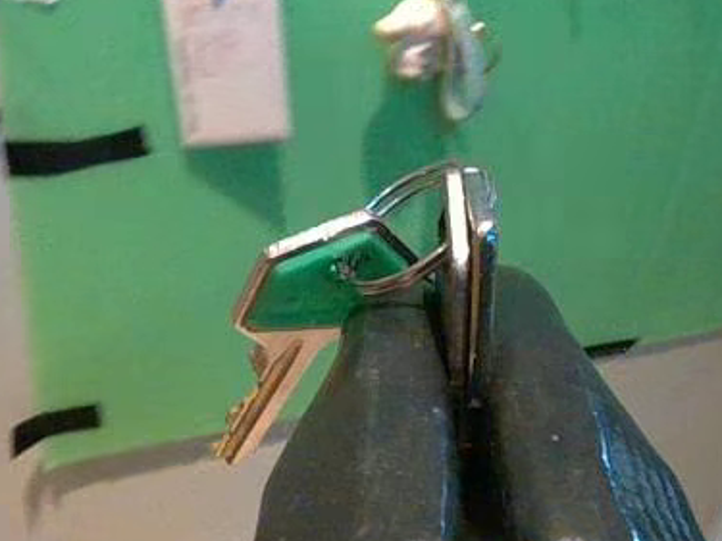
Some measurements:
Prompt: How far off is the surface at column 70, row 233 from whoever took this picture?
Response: 328 millimetres

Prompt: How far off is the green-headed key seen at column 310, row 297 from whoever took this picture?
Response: 95 millimetres

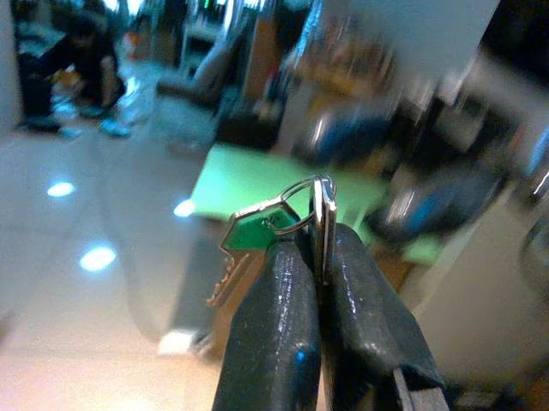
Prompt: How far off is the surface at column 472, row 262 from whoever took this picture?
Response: 846 millimetres

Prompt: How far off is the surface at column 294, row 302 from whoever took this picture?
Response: 64 millimetres

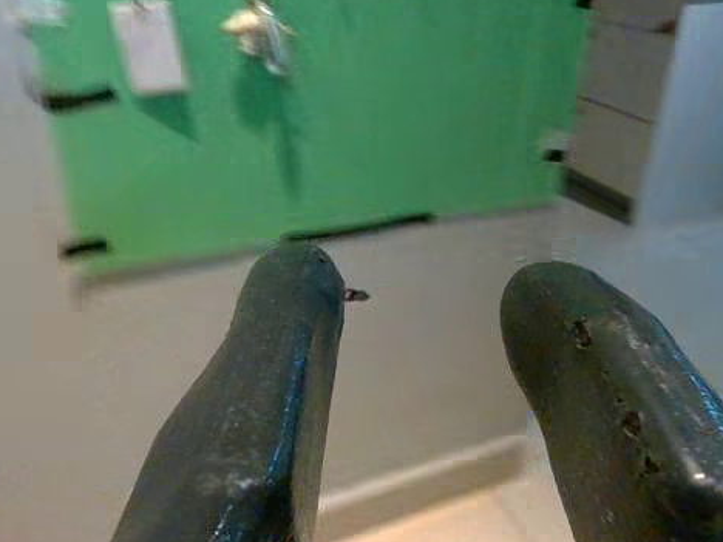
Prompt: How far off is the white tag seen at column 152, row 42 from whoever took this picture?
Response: 522 millimetres

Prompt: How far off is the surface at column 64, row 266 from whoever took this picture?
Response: 609 millimetres

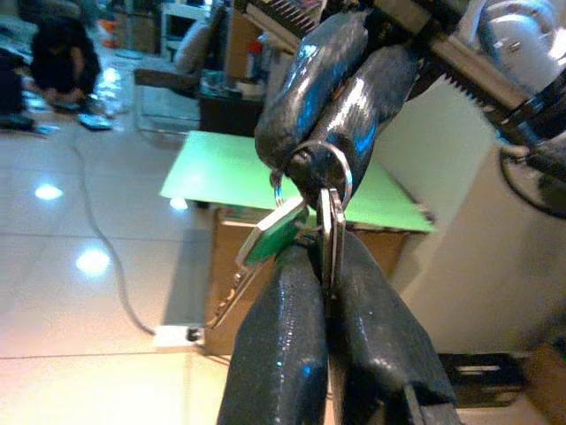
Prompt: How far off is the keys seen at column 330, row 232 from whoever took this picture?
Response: 74 millimetres

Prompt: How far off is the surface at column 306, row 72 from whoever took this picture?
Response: 92 millimetres

